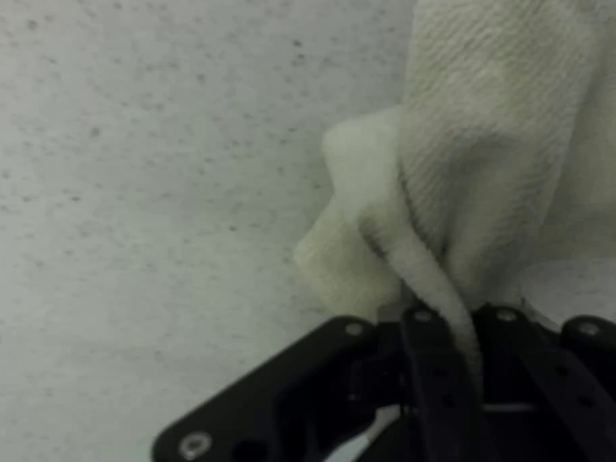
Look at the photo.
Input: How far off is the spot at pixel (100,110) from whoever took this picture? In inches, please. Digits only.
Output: 6.4
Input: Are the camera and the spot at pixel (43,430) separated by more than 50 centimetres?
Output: no
